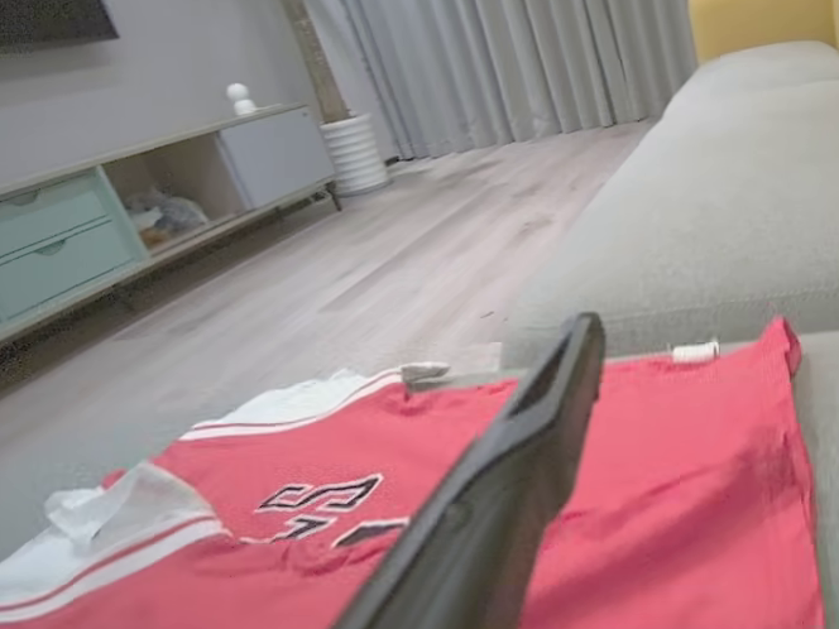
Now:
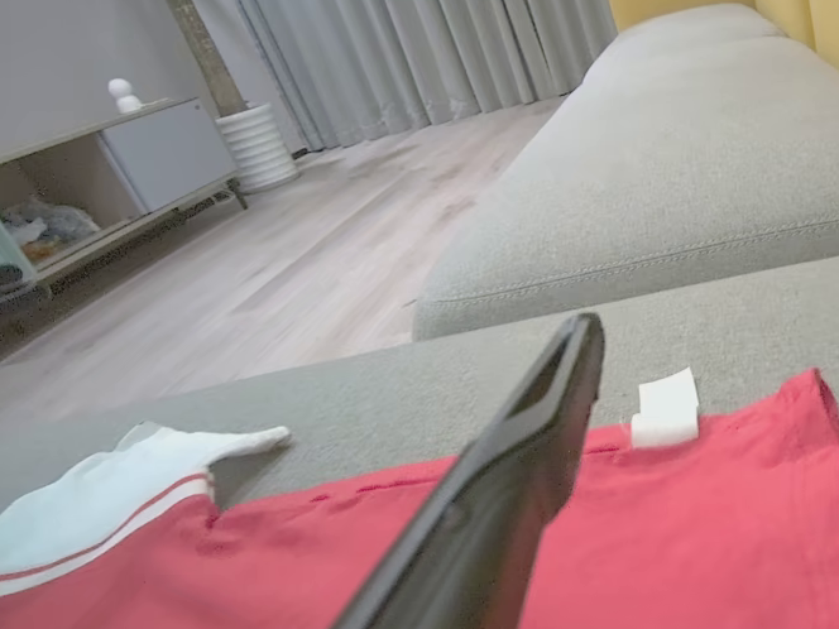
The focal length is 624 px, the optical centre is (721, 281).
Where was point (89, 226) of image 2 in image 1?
[199, 217]
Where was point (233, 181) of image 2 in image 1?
[330, 184]
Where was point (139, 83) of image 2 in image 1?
[255, 89]
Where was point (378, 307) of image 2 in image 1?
[456, 316]
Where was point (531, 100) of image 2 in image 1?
[610, 123]
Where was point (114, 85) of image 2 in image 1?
[233, 89]
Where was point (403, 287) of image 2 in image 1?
[481, 298]
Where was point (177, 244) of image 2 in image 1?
[275, 239]
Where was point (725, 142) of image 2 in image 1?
[810, 190]
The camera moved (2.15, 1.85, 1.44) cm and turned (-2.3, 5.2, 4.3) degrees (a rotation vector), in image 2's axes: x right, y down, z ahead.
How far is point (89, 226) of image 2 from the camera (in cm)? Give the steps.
Match in image 1: (199, 217)
Lens distortion: too large to triangulate
Depth ≈ 206.8 cm
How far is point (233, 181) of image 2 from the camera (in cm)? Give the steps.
Match in image 1: (330, 184)
Lens distortion: too large to triangulate
Depth ≈ 260.2 cm
